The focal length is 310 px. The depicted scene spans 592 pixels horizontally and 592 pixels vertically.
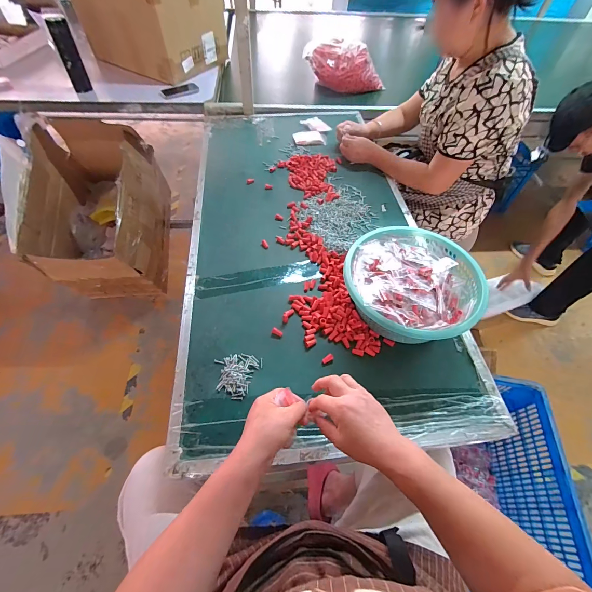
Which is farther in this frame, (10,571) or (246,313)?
(10,571)

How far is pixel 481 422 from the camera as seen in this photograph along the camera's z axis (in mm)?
543

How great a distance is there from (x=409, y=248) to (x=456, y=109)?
1.526ft

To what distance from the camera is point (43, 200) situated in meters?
1.271

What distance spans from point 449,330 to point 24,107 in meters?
1.674

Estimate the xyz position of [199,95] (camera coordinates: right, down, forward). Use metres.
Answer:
(-0.405, -0.837, 1.276)

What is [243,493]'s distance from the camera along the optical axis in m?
0.352

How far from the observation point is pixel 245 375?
0.574 meters

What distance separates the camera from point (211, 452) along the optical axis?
504 mm

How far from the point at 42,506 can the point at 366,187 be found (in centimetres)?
156.3

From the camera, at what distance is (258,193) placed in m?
0.906

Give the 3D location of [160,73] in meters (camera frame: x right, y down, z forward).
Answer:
(-0.561, -0.923, 1.265)

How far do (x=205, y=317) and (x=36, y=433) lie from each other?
3.753 ft

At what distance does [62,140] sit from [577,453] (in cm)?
262.0

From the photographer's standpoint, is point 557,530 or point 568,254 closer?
point 557,530

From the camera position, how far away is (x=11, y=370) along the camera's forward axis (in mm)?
1258

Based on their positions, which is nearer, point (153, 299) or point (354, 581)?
point (354, 581)

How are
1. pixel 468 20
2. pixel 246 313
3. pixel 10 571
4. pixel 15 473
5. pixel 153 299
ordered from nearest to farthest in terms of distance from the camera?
pixel 246 313
pixel 468 20
pixel 10 571
pixel 15 473
pixel 153 299

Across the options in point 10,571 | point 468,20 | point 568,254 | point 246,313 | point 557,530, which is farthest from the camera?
point 568,254

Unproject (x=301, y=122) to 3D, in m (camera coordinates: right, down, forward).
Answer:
(0.020, -0.648, 1.138)

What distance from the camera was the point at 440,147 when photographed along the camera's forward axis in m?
0.874

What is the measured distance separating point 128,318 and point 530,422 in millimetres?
1692

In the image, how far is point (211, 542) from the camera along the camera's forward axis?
1.041ft
